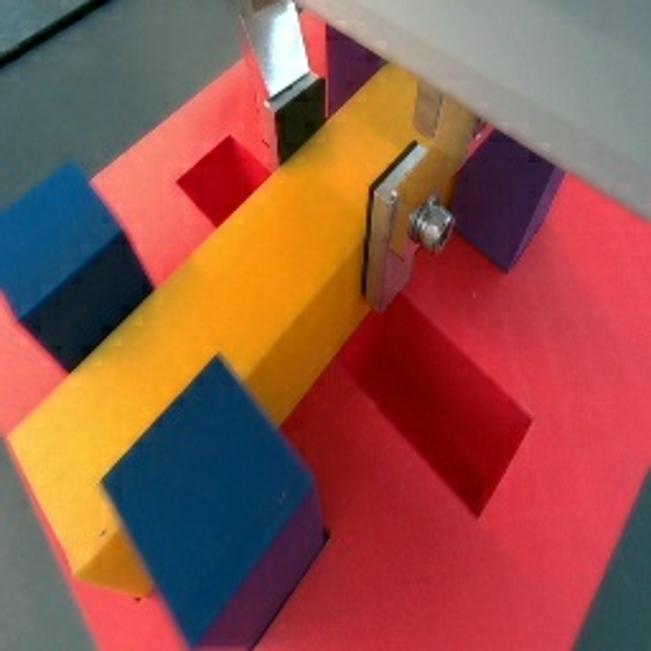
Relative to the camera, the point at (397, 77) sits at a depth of 149 millimeters.
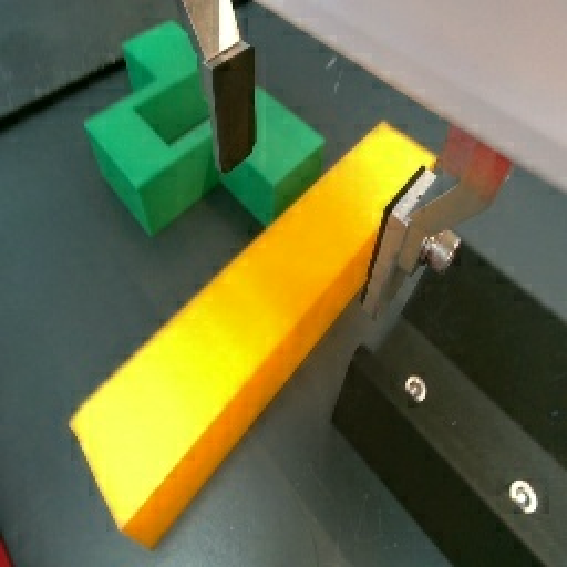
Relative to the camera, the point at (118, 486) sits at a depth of 113 millimeters.
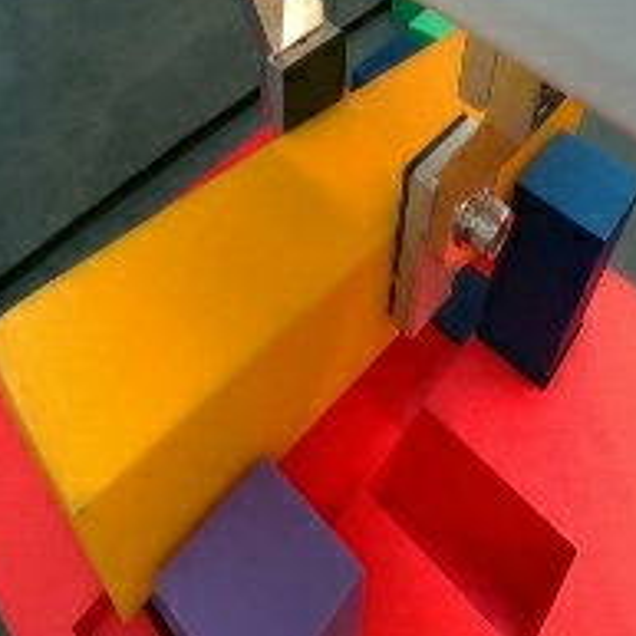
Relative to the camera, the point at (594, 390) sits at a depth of 189 millimeters.
